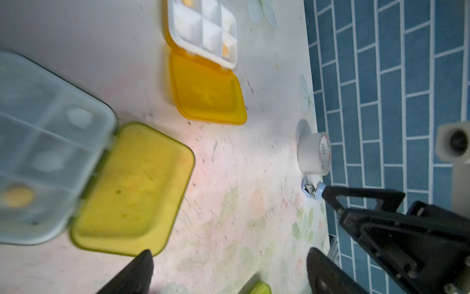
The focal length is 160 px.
Prompt: Suppose I flip the picture like a mirror. Where does the tape roll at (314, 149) land relative to the yellow-green lid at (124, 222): left or right?
A: right
B: left
Response: B: left

Prompt: From the camera, which is not to the left of the other, the yellow-green lid or the tape roll?
A: the tape roll
B: the yellow-green lid
Response: A: the tape roll

Prompt: If you cropped rows off the top of the photo one at a time, which of the tape roll or the yellow-green lid would disappear first?
A: the tape roll
B: the yellow-green lid
Response: A: the tape roll

Prompt: Leaving out the nearer of the tape roll and the yellow-green lid to the camera, is the yellow-green lid the one left?
A: no
B: yes
Response: A: no

